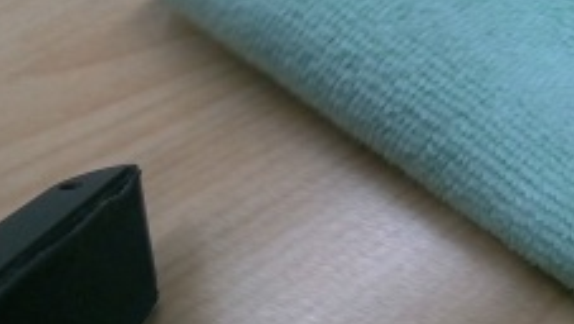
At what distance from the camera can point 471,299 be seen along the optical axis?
9.2cm

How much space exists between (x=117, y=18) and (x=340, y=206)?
0.068m

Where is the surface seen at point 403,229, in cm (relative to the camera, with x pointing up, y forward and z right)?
(-1.2, 10.0, 2.2)

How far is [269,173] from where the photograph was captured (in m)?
0.109

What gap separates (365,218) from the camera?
0.102 meters

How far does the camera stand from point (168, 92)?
12.2 centimetres

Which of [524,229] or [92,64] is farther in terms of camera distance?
[92,64]

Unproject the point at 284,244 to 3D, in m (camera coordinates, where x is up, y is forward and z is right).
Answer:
(-0.015, 0.102, 0.000)

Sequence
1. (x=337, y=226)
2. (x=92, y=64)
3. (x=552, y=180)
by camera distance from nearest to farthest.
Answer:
(x=552, y=180)
(x=337, y=226)
(x=92, y=64)

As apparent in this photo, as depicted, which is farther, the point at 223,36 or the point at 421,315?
the point at 223,36

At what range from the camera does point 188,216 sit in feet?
0.353

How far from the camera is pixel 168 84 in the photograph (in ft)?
0.402

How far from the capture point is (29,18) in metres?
0.137

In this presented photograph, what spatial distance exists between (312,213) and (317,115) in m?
0.022

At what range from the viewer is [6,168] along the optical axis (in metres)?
0.119

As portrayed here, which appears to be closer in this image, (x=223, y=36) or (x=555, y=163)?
(x=555, y=163)

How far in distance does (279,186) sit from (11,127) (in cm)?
5.7

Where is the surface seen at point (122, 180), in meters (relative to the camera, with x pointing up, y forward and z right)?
(-0.003, 0.084, -0.023)

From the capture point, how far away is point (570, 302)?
0.089 m

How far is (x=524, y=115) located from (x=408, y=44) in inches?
0.88

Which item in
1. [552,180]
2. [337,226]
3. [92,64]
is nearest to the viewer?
[552,180]

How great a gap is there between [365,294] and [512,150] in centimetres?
3.6
